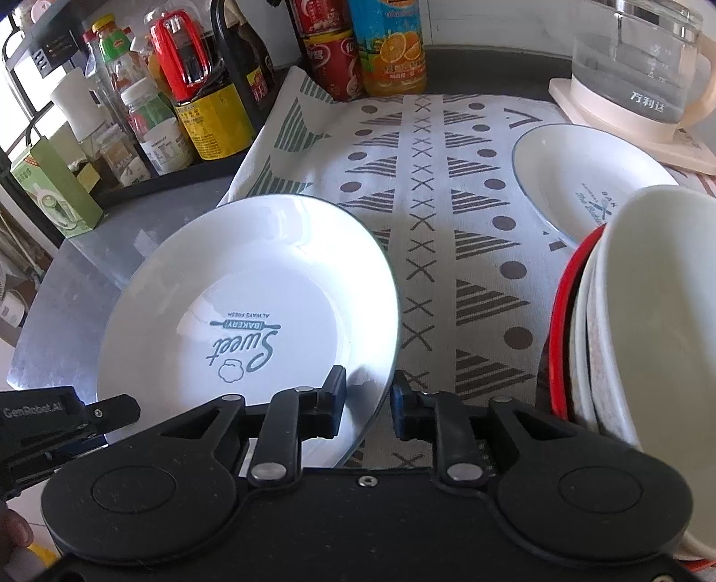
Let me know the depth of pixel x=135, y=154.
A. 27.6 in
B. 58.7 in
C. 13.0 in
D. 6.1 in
C.
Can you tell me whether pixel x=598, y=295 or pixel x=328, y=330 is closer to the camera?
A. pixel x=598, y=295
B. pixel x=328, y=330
A.
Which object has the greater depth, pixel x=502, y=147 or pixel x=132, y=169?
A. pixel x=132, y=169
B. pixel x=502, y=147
A.
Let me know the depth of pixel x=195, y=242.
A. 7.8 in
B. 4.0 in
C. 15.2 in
A.
